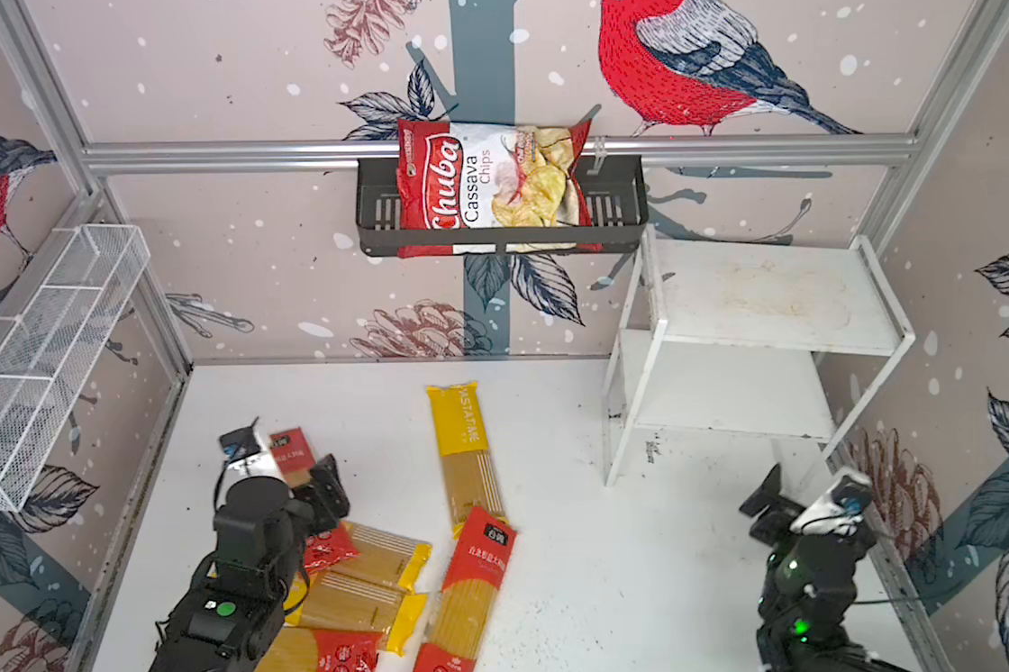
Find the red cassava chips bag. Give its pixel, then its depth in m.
(474, 185), 0.887 m
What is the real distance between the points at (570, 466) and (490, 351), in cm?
30.9
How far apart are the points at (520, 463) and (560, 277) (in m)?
0.343
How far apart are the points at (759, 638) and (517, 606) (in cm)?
32.9
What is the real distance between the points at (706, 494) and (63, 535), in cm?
97.4
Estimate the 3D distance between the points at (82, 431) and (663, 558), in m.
0.887
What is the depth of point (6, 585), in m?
0.815
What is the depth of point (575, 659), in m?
0.878
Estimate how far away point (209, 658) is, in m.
0.534
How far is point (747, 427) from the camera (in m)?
0.919
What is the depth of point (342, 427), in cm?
113.7
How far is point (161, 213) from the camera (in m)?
1.047
